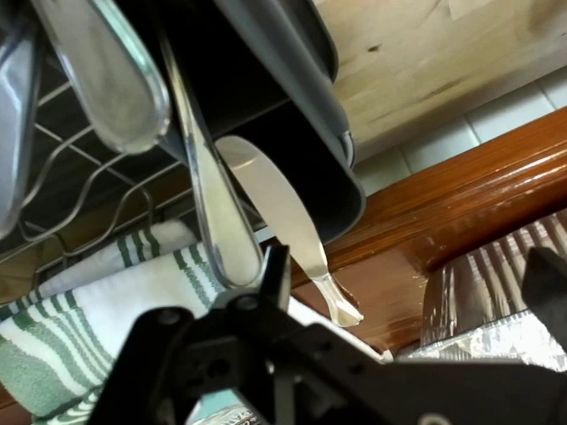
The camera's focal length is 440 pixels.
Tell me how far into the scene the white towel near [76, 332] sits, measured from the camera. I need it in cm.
Its depth is about 33.2 cm.
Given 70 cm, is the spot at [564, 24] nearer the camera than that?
Yes.
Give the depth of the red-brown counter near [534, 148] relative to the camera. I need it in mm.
About 251 mm.
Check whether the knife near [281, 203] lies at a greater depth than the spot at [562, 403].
Yes.
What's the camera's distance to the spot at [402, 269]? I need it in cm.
Approximately 31.2 cm.
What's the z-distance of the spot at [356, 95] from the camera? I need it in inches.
It's about 15.1 in away.
